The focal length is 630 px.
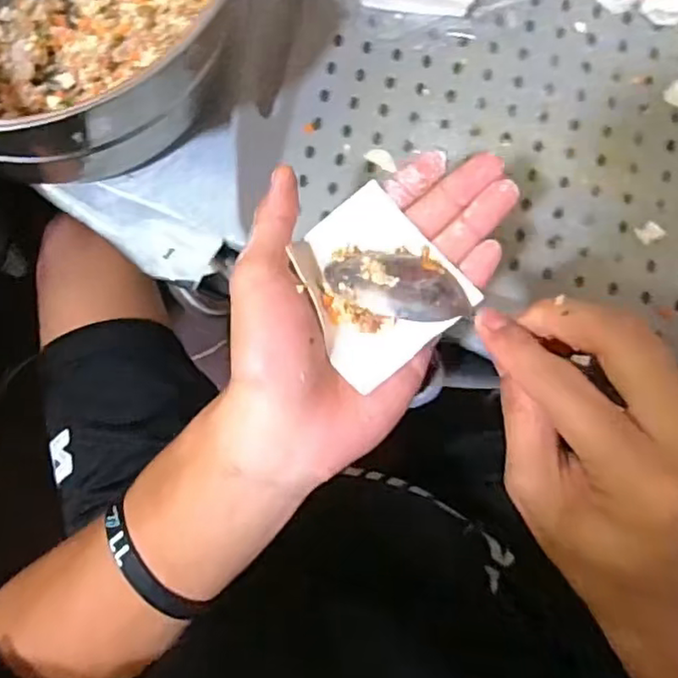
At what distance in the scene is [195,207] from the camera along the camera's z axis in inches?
16.02

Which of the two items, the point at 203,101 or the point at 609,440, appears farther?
the point at 203,101

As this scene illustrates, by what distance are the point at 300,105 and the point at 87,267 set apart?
274 mm

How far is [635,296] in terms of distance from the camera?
44.3 cm

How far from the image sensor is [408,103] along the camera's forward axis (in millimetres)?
426

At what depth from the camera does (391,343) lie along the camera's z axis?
292 millimetres

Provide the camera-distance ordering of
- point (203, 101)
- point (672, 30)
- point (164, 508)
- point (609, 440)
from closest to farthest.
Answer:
1. point (609, 440)
2. point (164, 508)
3. point (203, 101)
4. point (672, 30)

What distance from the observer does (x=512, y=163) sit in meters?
0.436

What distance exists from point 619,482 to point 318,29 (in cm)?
32.6

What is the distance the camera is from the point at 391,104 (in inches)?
16.73

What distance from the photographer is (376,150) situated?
41.6 cm

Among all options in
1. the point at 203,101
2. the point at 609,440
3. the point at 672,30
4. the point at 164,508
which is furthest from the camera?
the point at 672,30

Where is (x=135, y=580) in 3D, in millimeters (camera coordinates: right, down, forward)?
(-93, 105, 284)

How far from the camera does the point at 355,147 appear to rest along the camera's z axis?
0.421 metres

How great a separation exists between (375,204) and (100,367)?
0.320 meters

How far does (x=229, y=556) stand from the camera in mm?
289

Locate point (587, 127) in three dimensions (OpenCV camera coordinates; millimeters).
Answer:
(159, -145, 441)

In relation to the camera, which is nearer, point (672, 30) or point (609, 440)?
point (609, 440)

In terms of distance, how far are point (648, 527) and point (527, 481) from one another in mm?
49

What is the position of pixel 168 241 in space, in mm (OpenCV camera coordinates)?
(-118, -68, 410)

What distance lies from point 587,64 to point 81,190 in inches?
14.05

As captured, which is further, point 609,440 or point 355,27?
point 355,27

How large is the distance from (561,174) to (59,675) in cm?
40.6
